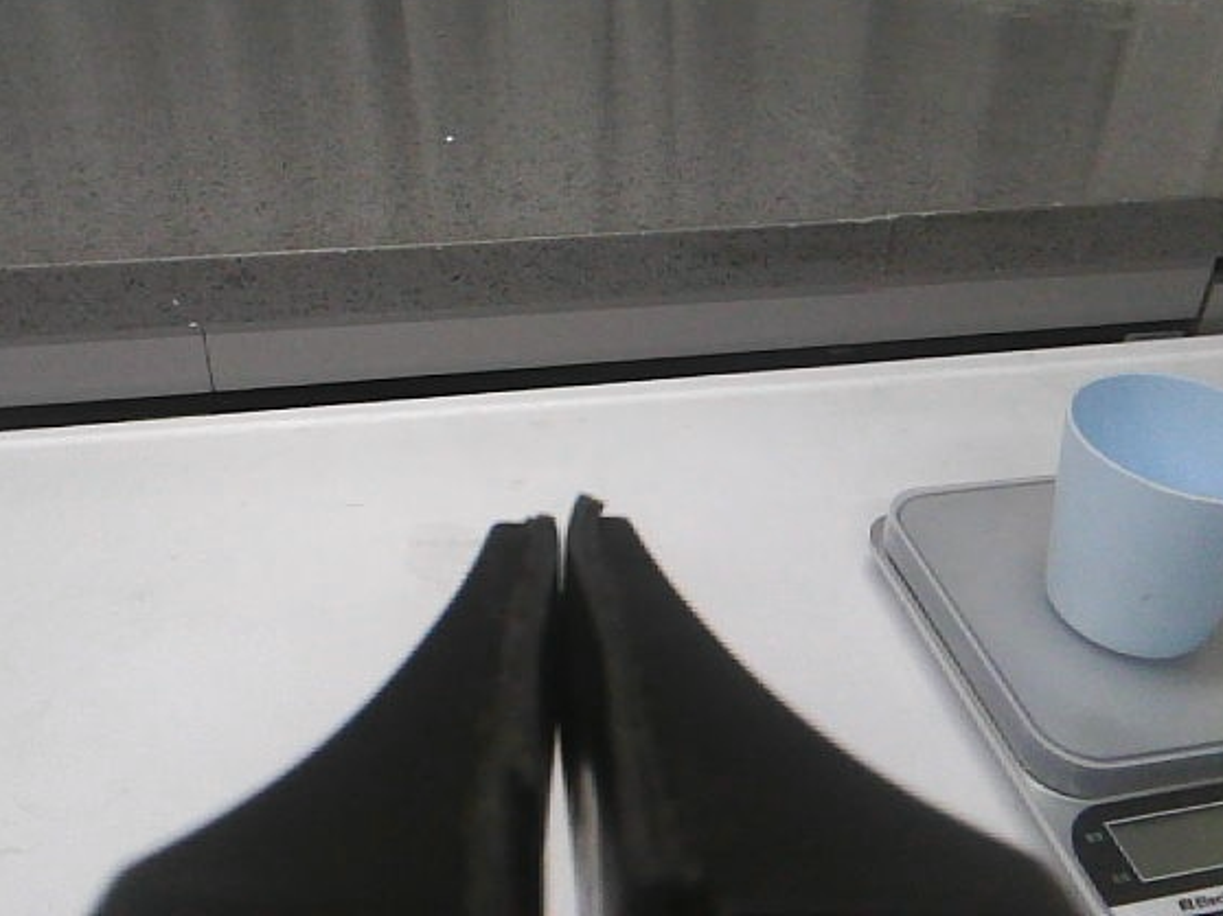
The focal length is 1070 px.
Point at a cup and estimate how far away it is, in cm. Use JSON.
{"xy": [1153, 533], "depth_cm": 35.3}
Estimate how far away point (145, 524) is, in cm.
50.7
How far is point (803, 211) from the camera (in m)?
0.590
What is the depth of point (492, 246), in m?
0.557
